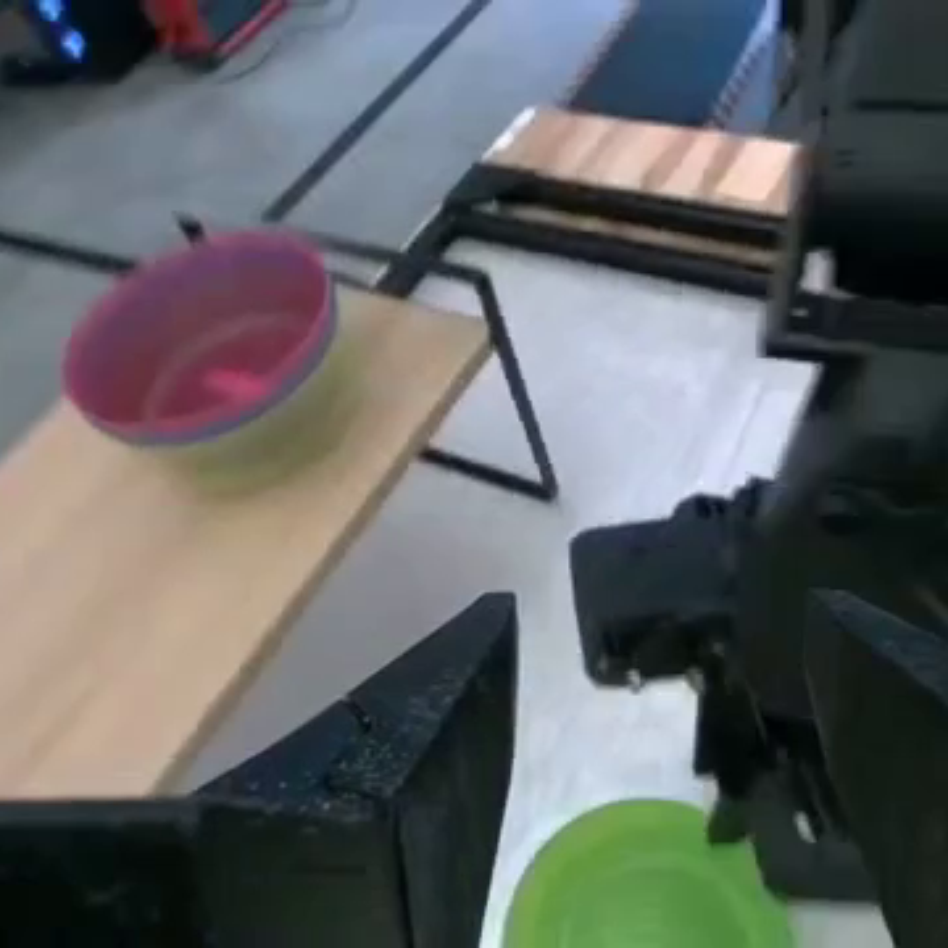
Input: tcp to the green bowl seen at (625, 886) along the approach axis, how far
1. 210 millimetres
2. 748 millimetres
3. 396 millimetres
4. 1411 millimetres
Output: 1
